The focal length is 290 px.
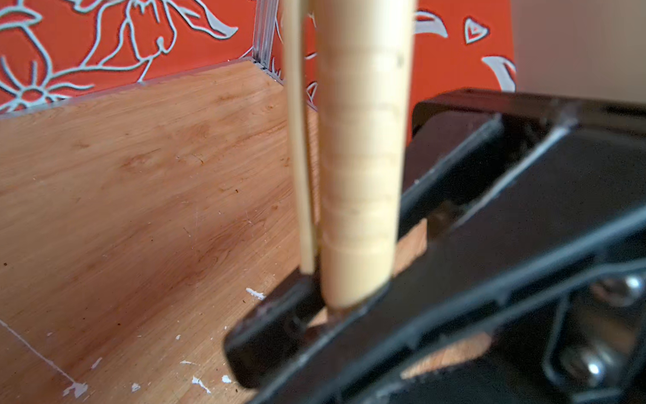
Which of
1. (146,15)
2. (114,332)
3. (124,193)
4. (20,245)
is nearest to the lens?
(114,332)

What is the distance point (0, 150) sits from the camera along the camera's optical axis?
1.263 feet

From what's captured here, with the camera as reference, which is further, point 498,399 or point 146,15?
point 146,15

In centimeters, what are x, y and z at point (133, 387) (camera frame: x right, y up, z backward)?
(-17.7, -16.2, -27.3)

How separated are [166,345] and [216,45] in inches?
23.08

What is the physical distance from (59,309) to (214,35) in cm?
55.4

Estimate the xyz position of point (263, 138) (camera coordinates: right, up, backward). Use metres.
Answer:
(-0.110, 0.111, -0.547)

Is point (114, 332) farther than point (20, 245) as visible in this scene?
No

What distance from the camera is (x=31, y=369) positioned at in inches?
10.37

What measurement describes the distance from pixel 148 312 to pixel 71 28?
42.0 centimetres

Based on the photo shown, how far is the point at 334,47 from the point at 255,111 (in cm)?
59.0

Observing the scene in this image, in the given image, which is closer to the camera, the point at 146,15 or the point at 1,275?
the point at 1,275

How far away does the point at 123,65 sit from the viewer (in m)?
0.530

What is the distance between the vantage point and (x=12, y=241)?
0.323 metres

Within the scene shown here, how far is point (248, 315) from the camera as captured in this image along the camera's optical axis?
60 mm

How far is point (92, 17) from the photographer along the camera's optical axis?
45.9 cm

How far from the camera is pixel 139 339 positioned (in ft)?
0.979

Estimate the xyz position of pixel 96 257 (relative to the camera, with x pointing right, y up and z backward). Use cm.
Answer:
(-25.7, -5.9, -33.6)

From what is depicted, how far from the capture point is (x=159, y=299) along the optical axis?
1.069ft

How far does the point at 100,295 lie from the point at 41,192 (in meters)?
0.160

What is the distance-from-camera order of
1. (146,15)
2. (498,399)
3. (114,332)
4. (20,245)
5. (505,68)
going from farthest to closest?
1. (146,15)
2. (505,68)
3. (20,245)
4. (114,332)
5. (498,399)

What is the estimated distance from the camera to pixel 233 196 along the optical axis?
0.444 metres

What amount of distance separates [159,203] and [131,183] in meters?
0.050
